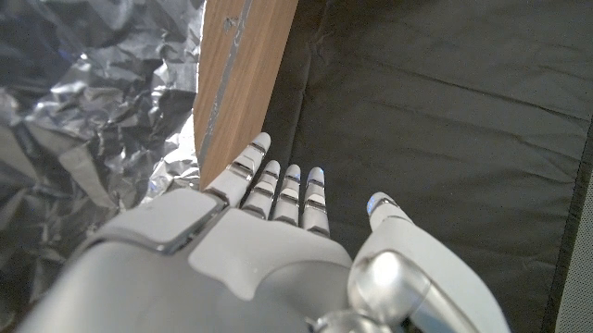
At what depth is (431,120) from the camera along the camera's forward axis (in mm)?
526

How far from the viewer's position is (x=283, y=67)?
1.676 feet

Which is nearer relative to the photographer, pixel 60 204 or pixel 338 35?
pixel 60 204

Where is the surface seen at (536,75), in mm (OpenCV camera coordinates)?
(634, -244, 552)

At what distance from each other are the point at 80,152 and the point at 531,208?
0.840 meters

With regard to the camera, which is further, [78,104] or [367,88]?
[367,88]

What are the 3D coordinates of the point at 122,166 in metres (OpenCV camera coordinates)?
(-0.117, -0.004, 0.136)

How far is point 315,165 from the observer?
502 millimetres

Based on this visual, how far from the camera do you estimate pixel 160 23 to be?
0.439ft

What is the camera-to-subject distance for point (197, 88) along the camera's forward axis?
7.82 inches

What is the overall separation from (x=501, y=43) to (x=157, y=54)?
2.600 ft

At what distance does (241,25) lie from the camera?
25.3 centimetres

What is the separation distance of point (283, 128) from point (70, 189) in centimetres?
41.7

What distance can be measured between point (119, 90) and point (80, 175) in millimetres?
48

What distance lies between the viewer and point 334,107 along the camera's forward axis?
0.512m

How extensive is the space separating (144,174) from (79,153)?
52 mm

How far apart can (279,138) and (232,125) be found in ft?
0.627

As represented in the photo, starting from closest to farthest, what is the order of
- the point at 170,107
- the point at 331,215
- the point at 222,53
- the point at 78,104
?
the point at 78,104 → the point at 170,107 → the point at 222,53 → the point at 331,215

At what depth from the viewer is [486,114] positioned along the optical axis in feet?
1.765

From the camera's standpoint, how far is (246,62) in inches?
12.07

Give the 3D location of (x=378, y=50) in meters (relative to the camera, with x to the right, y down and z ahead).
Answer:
(0.200, -0.292, 0.527)

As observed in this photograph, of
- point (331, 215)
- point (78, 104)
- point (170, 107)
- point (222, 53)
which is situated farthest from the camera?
point (331, 215)

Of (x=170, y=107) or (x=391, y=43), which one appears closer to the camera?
(x=170, y=107)
